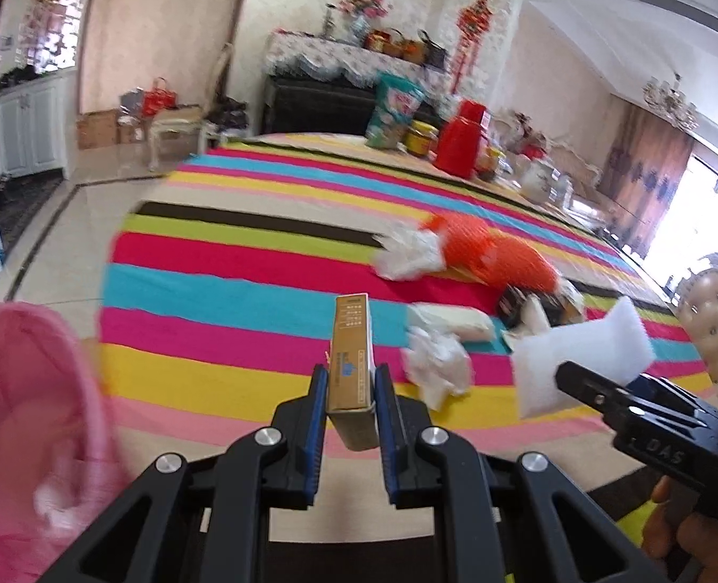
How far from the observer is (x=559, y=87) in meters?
3.214

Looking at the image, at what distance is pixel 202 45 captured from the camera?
2590 millimetres

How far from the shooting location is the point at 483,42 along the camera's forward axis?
1.956 metres

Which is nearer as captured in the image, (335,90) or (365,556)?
(365,556)

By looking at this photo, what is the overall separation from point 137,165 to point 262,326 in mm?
2985

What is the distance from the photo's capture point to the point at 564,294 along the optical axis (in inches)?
14.36

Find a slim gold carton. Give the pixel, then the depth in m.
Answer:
(351, 360), 0.125 m

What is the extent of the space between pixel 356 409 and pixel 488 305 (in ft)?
1.069

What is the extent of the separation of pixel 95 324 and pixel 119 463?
4.198 feet

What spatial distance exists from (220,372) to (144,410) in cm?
6.6

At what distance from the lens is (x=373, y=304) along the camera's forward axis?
335 mm

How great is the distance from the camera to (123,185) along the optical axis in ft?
6.435

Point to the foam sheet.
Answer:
[588, 354]

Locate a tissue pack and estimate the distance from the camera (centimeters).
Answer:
[452,320], 30.3 centimeters

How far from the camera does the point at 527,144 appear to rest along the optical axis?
334.3 centimetres

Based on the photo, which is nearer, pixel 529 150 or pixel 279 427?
pixel 279 427

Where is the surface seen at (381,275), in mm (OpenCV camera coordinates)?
(26, -19, 373)

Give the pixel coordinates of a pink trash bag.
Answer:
(8, 423)

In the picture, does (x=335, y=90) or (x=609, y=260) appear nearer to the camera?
(x=609, y=260)

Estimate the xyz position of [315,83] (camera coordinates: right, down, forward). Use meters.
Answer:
(-0.310, -1.544, 2.061)

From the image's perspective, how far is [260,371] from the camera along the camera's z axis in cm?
23.7

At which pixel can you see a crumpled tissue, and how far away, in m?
(439, 365), 0.240 m
